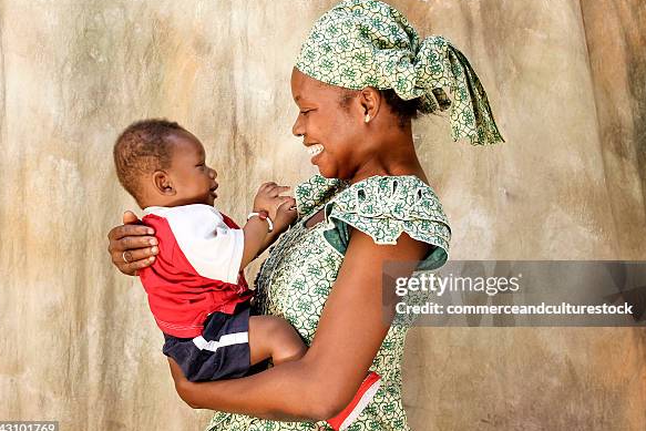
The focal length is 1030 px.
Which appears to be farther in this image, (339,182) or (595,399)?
(595,399)

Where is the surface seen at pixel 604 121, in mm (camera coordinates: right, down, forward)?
(991, -332, 3629)

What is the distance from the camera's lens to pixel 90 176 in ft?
12.2

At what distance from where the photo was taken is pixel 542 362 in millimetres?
3633

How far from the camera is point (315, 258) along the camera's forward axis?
204 centimetres

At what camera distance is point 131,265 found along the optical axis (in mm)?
2181

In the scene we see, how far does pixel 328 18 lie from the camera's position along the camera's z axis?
2.14 metres

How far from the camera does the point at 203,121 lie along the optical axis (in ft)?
12.3

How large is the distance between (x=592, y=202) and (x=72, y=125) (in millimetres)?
1877

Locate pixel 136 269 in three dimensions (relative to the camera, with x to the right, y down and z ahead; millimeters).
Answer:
(-395, 115, 2183)

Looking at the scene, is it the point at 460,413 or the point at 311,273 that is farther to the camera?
the point at 460,413

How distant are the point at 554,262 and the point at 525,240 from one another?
124mm

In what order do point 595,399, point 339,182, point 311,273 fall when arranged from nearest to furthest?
point 311,273, point 339,182, point 595,399

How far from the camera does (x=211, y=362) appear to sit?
2.07 metres

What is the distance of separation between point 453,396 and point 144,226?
1.80 m

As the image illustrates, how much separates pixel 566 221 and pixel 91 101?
176 centimetres

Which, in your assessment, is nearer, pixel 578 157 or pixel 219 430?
pixel 219 430

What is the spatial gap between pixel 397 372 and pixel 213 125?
71.1 inches

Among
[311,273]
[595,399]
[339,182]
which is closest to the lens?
[311,273]

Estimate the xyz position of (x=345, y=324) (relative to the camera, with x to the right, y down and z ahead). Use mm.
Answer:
(41, 200, 1896)

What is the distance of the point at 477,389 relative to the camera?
366 centimetres

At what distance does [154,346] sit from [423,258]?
195cm

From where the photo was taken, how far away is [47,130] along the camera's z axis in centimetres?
373
